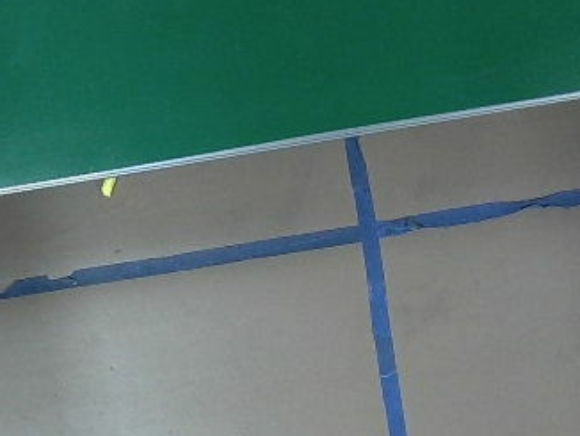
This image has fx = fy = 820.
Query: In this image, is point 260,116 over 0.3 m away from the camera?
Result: Yes.
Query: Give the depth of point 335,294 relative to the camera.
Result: Around 48.2 cm.
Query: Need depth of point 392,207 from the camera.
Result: Around 48.5 cm.
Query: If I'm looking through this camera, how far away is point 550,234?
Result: Around 48.6 cm.
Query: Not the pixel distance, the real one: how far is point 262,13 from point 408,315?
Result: Around 19.0 cm.
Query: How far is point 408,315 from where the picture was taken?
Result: Around 48.3 cm.
